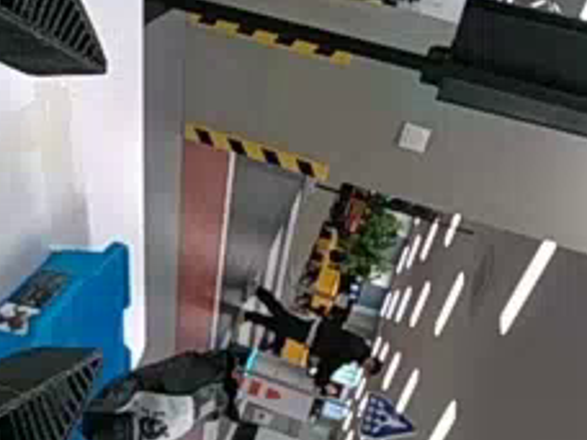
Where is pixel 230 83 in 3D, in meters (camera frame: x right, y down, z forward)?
(-0.305, -0.664, 2.697)

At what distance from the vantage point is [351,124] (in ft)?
8.676

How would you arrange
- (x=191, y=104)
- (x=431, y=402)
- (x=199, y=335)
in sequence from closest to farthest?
(x=191, y=104) < (x=199, y=335) < (x=431, y=402)

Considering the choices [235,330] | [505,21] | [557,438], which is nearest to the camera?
[505,21]

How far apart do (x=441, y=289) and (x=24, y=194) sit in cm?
912.3

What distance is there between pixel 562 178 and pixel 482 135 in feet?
1.366

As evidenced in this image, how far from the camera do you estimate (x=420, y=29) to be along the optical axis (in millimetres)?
2763

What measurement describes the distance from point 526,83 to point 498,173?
1.029m

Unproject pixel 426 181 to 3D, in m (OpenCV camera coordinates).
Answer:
(0.644, -0.189, 2.702)

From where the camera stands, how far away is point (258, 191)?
201.02 inches

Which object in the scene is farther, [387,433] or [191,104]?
[387,433]

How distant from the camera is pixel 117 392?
0.430 metres

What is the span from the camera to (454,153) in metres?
2.584

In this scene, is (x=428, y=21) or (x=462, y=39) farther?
(x=428, y=21)

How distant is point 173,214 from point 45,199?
2667 mm

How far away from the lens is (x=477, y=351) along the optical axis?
624.9 cm

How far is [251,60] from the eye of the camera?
2600 millimetres

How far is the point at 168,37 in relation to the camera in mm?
2456

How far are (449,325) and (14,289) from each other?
26.104ft

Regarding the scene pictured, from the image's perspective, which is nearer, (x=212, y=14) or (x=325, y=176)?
(x=212, y=14)

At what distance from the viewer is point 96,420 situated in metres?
0.426

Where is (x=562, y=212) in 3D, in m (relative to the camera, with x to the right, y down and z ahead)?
(1.261, -0.037, 2.589)

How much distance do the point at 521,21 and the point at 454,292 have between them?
713.5cm
